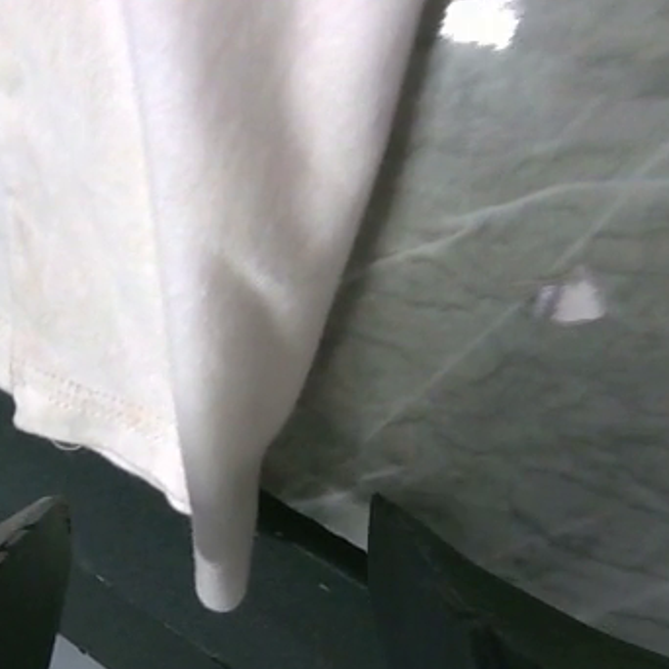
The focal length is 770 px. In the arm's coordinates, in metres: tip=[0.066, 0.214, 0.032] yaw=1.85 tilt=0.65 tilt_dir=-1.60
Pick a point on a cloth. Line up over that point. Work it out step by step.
Cloth: pixel (90, 169)
Spot straight below the gripper: (215, 516)
Error right in the image: about -0.046 m
Error up in the image: about 0.052 m
Image right, in the arm's axes = (cos(yaw), sin(yaw)) = (cos(1.85), sin(1.85)) = (-0.276, 0.961)
Image up, in the arm's axes = (-sin(yaw), cos(yaw)) = (-0.961, -0.276)
Move = error right * image right + error up * image up = -0.046 * (-0.276, 0.961) + 0.052 * (-0.961, -0.276) = (-0.037, -0.059) m
Target = tip + move = (0.066, 0.214) + (-0.037, -0.059) = (0.029, 0.155) m
Length of the move = sqrt((-0.037)^2 + (-0.059)^2) = 0.070 m
Lined up to begin with (within 0.02 m)? 0.070 >= 0.02, so no
